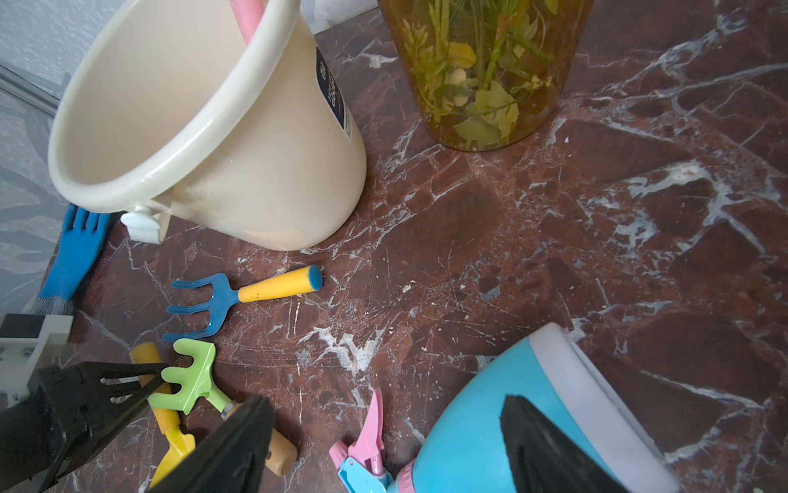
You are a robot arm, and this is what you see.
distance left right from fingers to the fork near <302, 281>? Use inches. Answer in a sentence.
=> Compared with the fingertips, the fork near <302, 281> sits off to the side by 3.4 in to the left.
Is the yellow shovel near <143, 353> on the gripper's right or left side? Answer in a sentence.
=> Measured against the claw, the yellow shovel near <143, 353> lies left.
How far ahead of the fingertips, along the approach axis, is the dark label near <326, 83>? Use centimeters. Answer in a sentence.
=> To be level with the dark label near <326, 83>, the gripper must still advance 18.1 cm.
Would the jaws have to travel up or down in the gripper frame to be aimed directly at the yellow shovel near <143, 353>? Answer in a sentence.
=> To aim directly at the yellow shovel near <143, 353>, the end effector must shift, in its own frame, down.
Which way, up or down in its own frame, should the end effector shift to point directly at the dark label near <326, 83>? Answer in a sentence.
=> In the gripper's own frame, the vertical direction toward the dark label near <326, 83> is up.
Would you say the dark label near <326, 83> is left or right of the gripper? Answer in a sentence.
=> The dark label near <326, 83> lies to the gripper's left.
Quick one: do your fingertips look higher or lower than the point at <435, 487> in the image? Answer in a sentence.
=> The fingertips are higher in the image.
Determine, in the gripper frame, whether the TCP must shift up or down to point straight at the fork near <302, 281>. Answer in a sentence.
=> For pointing at the fork near <302, 281>, the required vertical shift in gripper coordinates is down.
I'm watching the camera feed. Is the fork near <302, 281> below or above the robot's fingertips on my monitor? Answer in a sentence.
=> The fork near <302, 281> appears above the robot's fingertips in the shot.
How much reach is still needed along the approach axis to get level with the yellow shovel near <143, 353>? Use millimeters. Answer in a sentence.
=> In the pointing direction, the distance still to close between the jaws and the yellow shovel near <143, 353> is 187 mm.
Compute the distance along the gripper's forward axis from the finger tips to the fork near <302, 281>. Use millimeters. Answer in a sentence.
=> The along-axis distance from the fingertips to the fork near <302, 281> works out to 177 mm.
